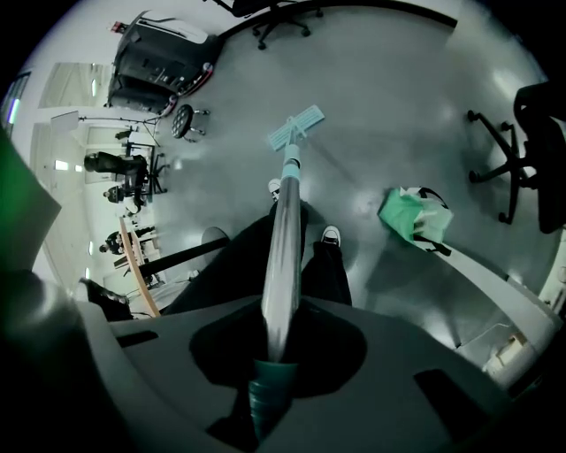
| which farther the spot at (325,176) vs the spot at (240,221) | The spot at (240,221) |
| lens-to-spot at (166,229) distance | 184.3 cm |
| farther of the spot at (219,130) and the spot at (179,241) | The spot at (179,241) |
| point-to-point distance the spot at (219,130)–the spot at (325,176) | 99.5 cm |
| the spot at (169,227) or the spot at (187,139) farther away | The spot at (169,227) |
